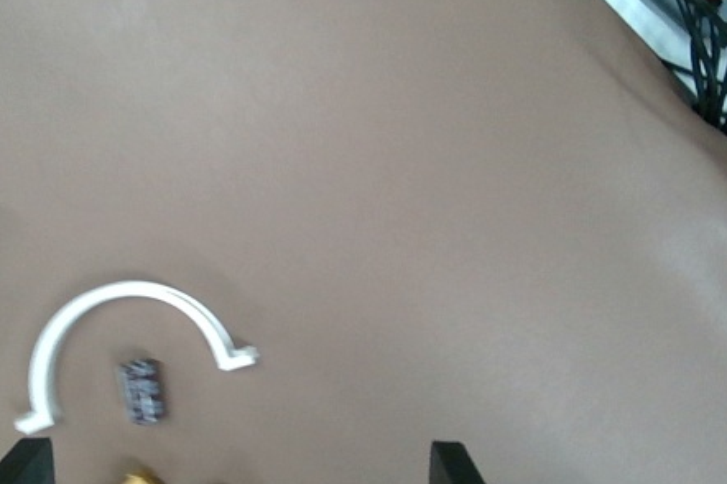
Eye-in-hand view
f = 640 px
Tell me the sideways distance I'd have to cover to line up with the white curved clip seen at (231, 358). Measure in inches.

left: 1.2 inches

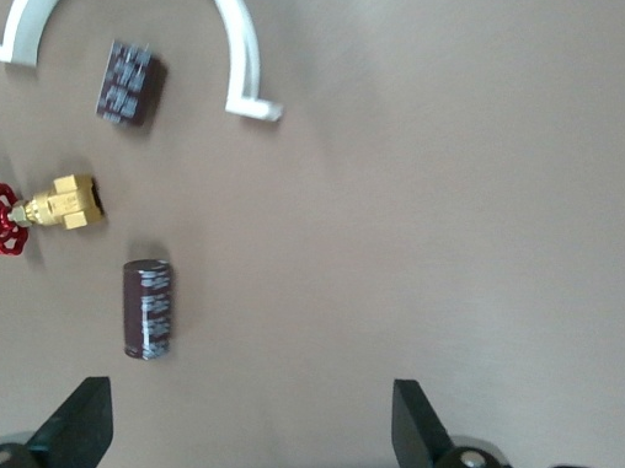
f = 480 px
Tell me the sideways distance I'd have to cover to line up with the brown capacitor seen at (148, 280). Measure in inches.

left: 3.0 inches

